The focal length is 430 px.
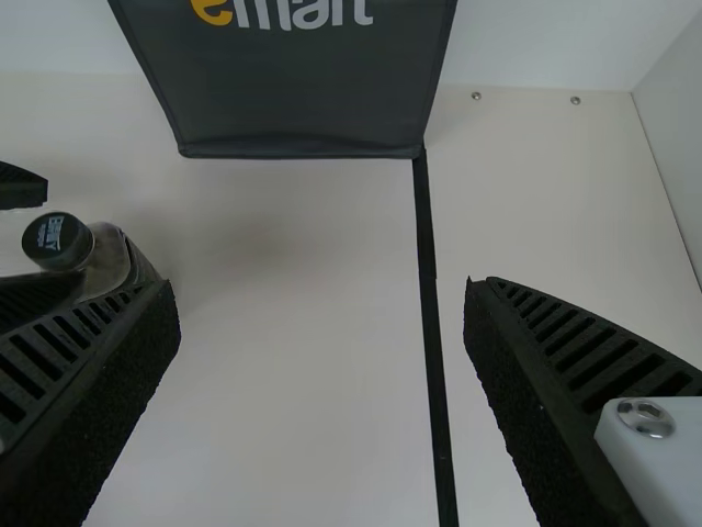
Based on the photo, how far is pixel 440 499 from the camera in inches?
15.00

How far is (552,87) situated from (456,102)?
145 millimetres

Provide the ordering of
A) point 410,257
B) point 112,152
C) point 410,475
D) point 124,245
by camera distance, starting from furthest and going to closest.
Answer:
point 112,152, point 410,257, point 410,475, point 124,245

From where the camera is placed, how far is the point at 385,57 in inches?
15.73

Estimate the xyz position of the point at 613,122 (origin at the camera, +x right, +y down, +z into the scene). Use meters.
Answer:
(0.358, -0.192, 0.582)

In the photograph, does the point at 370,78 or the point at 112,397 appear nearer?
the point at 112,397

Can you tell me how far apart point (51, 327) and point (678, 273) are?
0.595 m

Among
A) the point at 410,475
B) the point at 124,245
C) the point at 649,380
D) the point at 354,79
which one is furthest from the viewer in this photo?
the point at 354,79

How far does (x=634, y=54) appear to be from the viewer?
553mm

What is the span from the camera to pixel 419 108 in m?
0.466

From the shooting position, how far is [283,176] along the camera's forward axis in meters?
0.519

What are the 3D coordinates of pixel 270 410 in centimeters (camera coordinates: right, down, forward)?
(-7.7, 13.9, 40.6)

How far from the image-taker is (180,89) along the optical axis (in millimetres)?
433

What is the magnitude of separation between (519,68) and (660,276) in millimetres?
316

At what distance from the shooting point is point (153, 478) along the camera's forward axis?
0.377m

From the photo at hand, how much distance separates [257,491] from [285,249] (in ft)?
0.781

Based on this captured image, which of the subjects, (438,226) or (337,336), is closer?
(337,336)

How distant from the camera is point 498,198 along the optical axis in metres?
0.520

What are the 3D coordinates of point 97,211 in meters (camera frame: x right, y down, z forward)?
(-0.291, -0.059, 0.487)

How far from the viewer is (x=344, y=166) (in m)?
0.529

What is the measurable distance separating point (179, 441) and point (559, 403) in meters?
0.397

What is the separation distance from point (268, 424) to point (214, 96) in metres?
0.328

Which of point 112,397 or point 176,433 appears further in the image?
point 176,433
